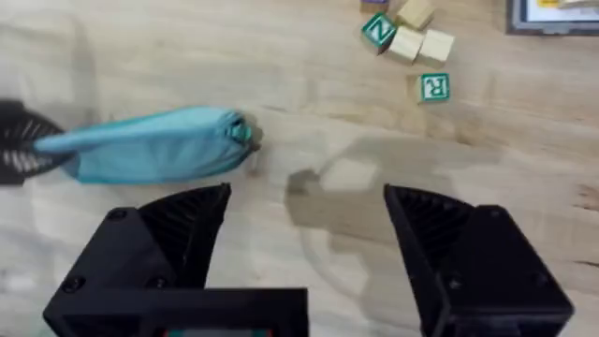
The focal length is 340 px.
the spot at (110, 80) camera depth	452 mm
depth of the spot at (389, 286)	403 mm
sensor-to-bag at pixel (149, 141) distance	402 mm
the spot at (35, 280) camera depth	460 mm
